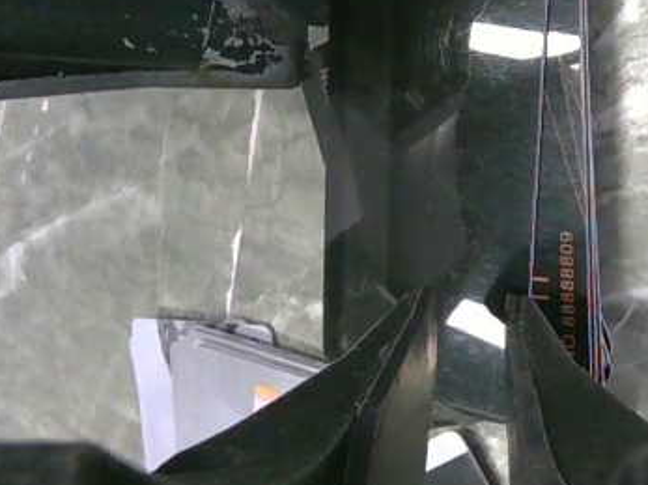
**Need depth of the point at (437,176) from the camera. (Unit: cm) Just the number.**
16.0

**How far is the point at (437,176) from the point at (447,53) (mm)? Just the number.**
24

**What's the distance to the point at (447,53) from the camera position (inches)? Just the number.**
6.1

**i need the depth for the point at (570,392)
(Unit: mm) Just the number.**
93

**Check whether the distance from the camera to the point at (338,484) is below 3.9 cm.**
No

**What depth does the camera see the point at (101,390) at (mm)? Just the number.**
282

